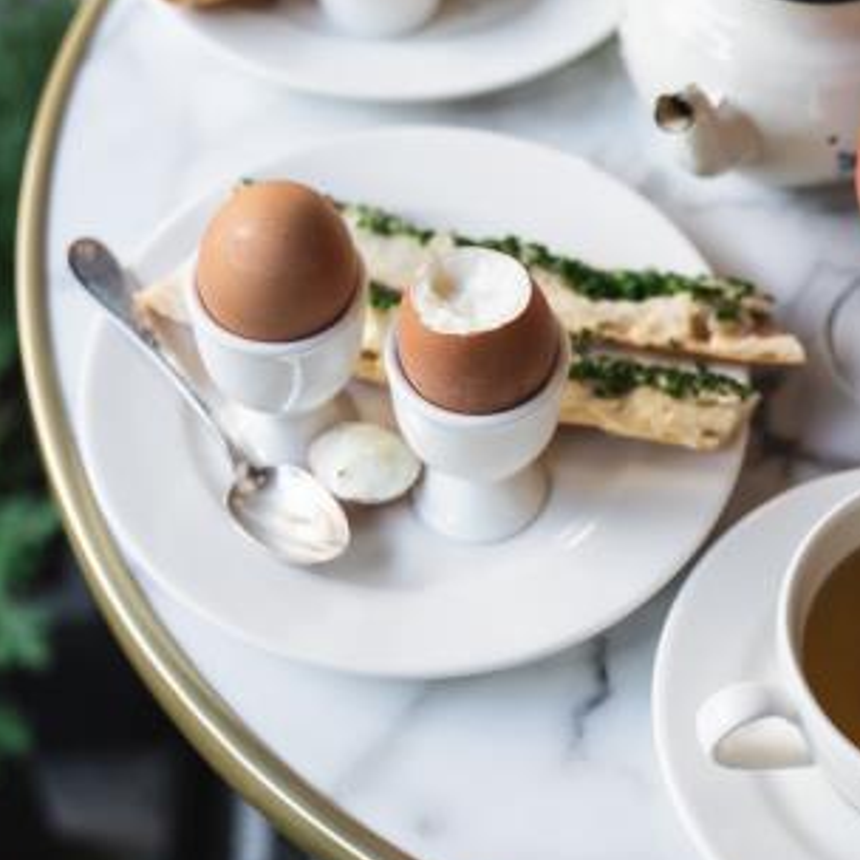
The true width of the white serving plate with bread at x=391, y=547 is 19 centimetres.
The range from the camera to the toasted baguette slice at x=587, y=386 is 90 centimetres.
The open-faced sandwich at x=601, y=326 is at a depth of 92 centimetres.
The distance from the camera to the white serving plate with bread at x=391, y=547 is 88 centimetres.
